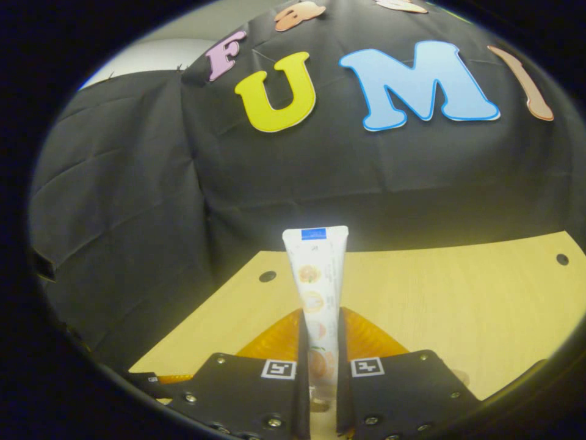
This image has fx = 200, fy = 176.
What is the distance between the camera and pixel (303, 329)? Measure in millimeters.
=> 113
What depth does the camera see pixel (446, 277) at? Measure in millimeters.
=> 324
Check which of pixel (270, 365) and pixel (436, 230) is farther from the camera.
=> pixel (436, 230)
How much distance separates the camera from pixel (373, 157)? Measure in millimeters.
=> 459
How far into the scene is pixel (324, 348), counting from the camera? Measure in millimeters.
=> 117
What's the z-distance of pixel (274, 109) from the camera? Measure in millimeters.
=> 560
